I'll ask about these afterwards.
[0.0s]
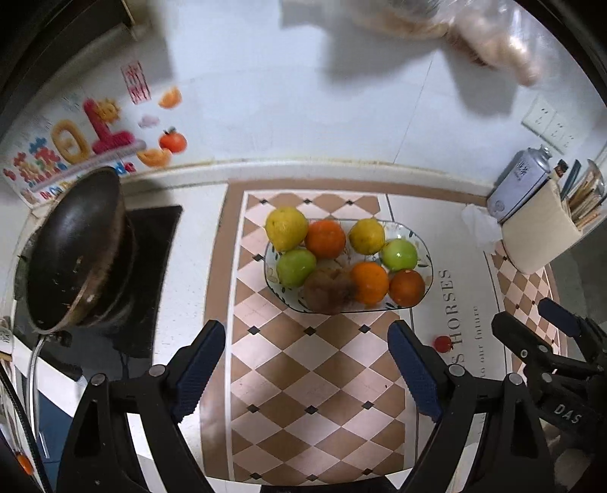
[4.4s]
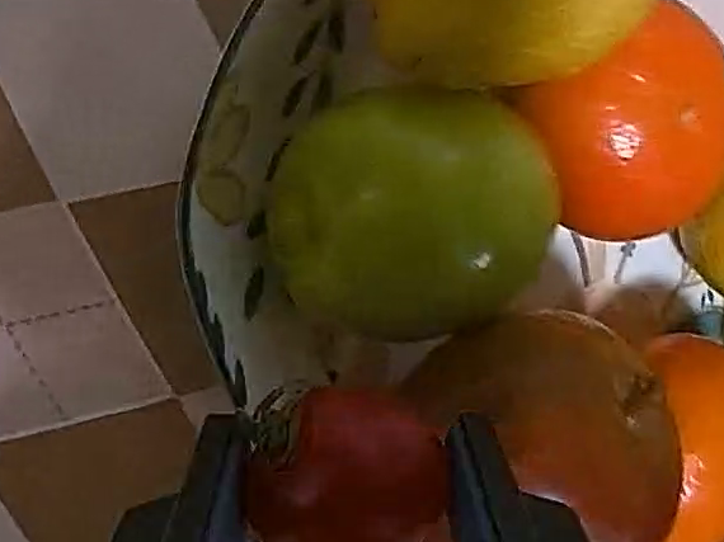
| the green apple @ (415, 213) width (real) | 0.058 meters. |
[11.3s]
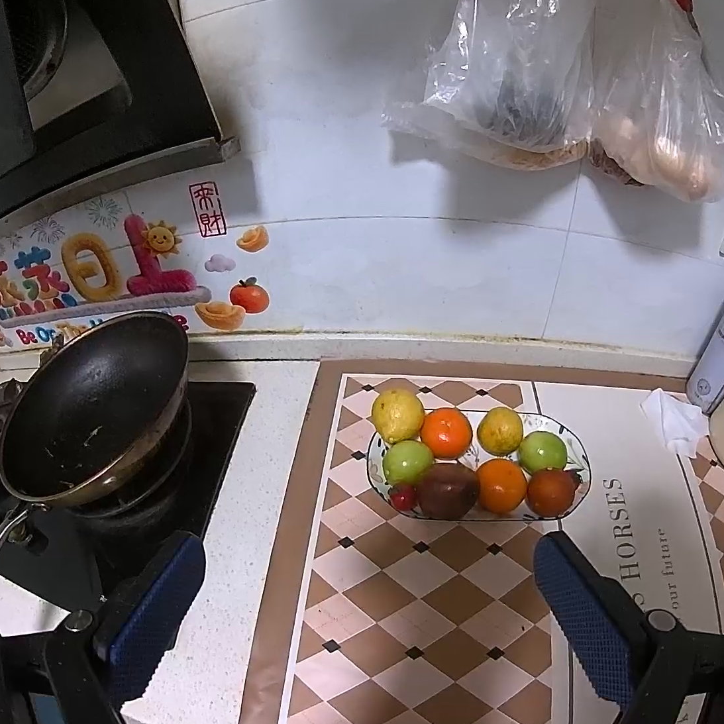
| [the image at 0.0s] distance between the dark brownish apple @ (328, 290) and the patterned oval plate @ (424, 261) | 0.194 meters. |
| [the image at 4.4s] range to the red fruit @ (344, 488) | 0.102 meters. |
